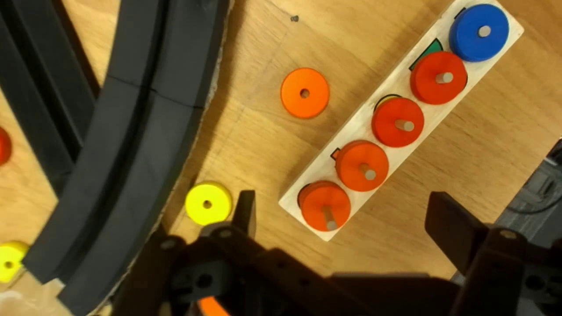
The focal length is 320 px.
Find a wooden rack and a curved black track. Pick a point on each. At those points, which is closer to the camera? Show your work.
Wooden rack: at (359, 127), depth ≈ 24.4 cm
Curved black track: at (175, 88), depth ≈ 20.5 cm
Compare the depths: 20.5 < 24.4
Closer to the camera: curved black track
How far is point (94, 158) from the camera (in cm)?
21.9
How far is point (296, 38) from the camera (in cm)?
24.4
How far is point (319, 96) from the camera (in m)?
0.24
